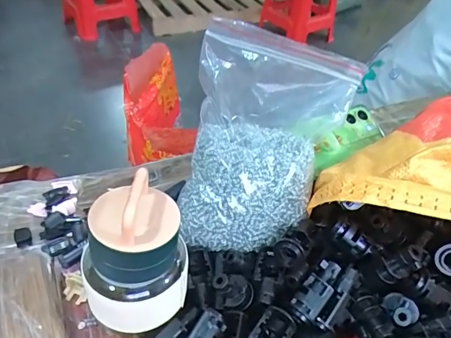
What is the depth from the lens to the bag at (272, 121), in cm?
34.7
